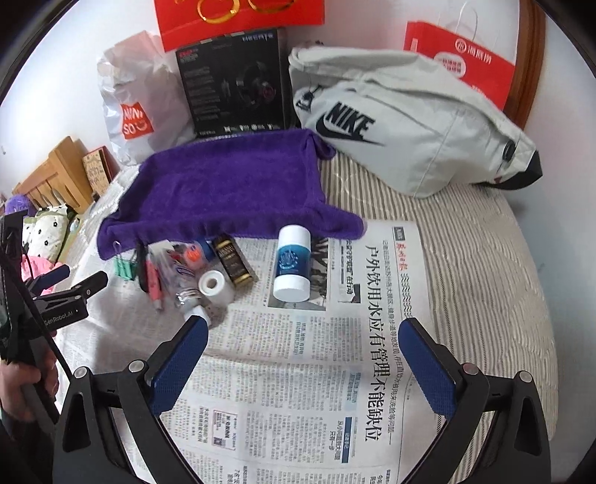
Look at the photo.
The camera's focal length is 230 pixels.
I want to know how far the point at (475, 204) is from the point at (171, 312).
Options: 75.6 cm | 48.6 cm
48.6 cm
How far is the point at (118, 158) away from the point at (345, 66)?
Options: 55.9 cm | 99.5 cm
55.9 cm
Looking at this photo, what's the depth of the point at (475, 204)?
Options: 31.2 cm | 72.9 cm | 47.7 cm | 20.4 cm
31.2 cm
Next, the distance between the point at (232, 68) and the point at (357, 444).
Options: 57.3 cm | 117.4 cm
57.3 cm
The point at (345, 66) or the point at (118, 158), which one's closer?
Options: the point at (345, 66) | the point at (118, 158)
the point at (345, 66)
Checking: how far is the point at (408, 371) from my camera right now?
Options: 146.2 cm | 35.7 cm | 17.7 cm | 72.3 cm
17.7 cm
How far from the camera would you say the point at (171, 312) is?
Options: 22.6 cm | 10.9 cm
22.6 cm
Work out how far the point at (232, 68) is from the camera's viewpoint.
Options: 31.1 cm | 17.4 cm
31.1 cm
